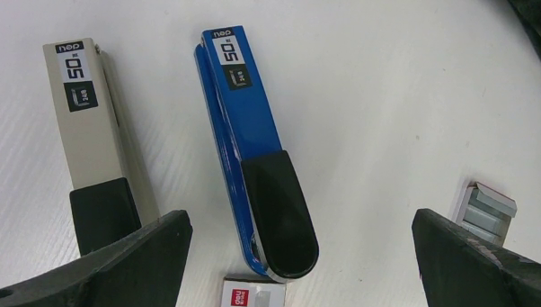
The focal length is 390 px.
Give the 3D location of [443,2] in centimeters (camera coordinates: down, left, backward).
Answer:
(-11.7, -13.4, -29.2)

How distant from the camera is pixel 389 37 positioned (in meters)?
0.281

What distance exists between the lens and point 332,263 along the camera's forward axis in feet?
0.840

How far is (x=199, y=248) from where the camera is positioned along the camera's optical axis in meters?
0.242

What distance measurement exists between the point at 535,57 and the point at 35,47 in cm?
36.0

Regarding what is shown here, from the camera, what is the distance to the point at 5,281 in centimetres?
22.3

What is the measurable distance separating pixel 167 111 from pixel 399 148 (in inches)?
6.29

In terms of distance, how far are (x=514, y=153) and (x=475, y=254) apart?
0.246 meters

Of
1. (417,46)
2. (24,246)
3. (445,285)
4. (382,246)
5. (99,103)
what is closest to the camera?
(445,285)

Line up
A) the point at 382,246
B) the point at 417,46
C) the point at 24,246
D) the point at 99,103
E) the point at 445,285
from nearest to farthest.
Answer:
the point at 445,285
the point at 99,103
the point at 24,246
the point at 382,246
the point at 417,46

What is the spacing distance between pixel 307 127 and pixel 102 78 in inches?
4.93

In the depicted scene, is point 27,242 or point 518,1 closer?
point 27,242

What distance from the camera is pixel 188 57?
0.253 m

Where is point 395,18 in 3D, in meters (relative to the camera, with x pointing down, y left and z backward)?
(-0.100, -0.093, -0.283)

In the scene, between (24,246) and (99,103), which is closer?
(99,103)

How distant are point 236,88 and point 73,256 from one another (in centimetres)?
13.4

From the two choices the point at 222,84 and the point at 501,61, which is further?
the point at 501,61

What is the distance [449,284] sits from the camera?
0.107 metres

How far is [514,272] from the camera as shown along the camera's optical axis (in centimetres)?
8.1

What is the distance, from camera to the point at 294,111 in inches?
10.33

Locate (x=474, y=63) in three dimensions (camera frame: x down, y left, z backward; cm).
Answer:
(-7.1, -16.0, -29.2)

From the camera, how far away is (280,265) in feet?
0.617

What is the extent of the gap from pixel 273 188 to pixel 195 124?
8.0cm
